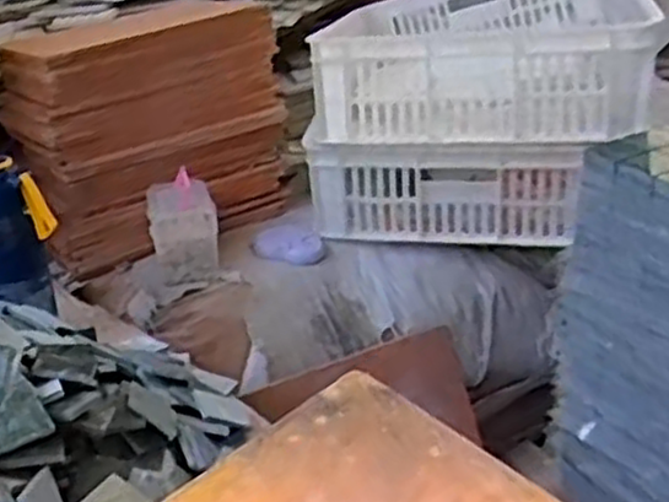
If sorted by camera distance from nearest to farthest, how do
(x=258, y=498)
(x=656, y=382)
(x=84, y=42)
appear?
1. (x=258, y=498)
2. (x=656, y=382)
3. (x=84, y=42)

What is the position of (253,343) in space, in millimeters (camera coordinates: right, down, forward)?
(-102, 115, 1120)

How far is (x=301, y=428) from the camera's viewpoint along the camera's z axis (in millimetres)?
477

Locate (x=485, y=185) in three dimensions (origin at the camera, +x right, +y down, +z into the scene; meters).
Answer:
(0.196, -0.087, 1.238)

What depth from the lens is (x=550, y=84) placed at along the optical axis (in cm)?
115.9

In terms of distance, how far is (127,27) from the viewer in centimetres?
142.4

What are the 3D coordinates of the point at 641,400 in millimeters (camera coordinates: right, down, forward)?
(355, 176, 1135)

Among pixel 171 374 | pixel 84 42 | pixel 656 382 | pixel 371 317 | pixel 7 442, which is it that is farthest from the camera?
pixel 84 42

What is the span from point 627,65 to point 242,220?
22.57 inches

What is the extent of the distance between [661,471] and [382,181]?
485 mm

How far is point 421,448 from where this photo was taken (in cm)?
47.0

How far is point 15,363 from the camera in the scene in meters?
0.667

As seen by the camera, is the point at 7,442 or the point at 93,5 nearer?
the point at 7,442

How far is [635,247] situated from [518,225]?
227mm

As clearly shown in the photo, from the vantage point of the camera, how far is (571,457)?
1277mm

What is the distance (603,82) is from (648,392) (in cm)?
37.2

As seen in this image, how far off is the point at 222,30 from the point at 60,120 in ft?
0.810

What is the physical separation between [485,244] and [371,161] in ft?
0.693

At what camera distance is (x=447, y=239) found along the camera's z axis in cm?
129.6

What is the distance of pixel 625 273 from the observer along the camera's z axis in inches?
43.00

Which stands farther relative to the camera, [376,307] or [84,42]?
[84,42]

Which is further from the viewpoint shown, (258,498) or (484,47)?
(484,47)

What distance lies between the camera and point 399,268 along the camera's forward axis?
128.9 cm
